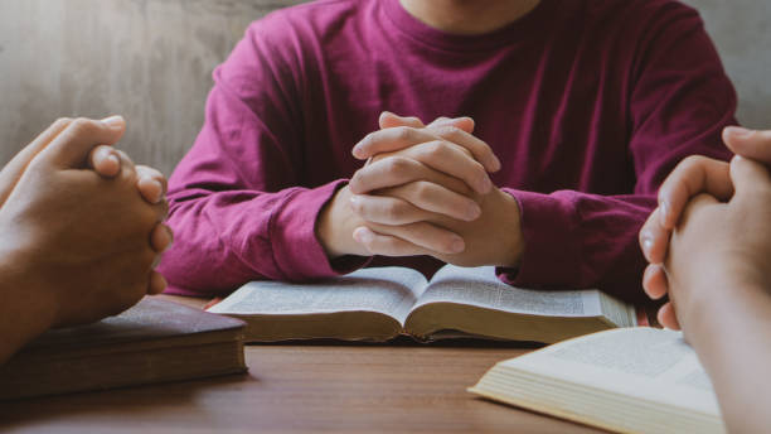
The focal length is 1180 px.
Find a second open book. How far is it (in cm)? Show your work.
Pixel: (421, 307)
Endpoints: (213, 307), (633, 310)
Size in the image = √((633 - 213)² + (310 - 307)²) = 420 px
Real size ≈ 29.0 cm
Depth = focal length × real size / size in the image = 1180 × 29.0 / 420 = 81.5 cm
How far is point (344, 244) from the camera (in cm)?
92.3
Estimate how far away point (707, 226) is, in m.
0.700
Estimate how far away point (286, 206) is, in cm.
95.9
